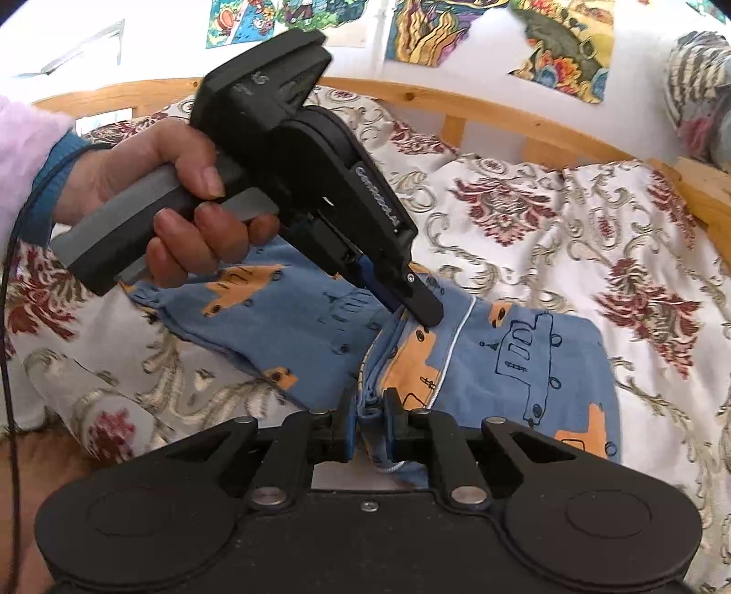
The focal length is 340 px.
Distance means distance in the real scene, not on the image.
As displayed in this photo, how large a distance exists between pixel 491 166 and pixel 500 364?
0.529 meters

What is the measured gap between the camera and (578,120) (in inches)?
23.34

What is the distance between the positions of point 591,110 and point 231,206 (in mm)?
830

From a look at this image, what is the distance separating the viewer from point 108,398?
0.394 ft

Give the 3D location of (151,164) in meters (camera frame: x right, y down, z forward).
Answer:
(-0.114, -0.078, 0.139)

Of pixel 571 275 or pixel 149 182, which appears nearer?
pixel 149 182

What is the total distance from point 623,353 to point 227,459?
12.33 inches

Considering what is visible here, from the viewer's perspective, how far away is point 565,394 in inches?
6.95

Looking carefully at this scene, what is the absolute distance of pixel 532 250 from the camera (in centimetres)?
38.8

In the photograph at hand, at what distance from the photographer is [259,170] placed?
0.162 m

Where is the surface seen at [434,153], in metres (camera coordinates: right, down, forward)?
(0.121, -0.303, 0.585)

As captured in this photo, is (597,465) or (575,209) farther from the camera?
(575,209)

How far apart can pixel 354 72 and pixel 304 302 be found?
0.718 metres

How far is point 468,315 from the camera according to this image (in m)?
0.219

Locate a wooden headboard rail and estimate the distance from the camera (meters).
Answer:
(479, 108), 0.611 meters

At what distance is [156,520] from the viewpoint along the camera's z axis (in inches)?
1.70

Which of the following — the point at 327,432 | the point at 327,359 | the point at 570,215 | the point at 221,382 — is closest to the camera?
the point at 327,432

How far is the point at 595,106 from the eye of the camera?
55.8 cm
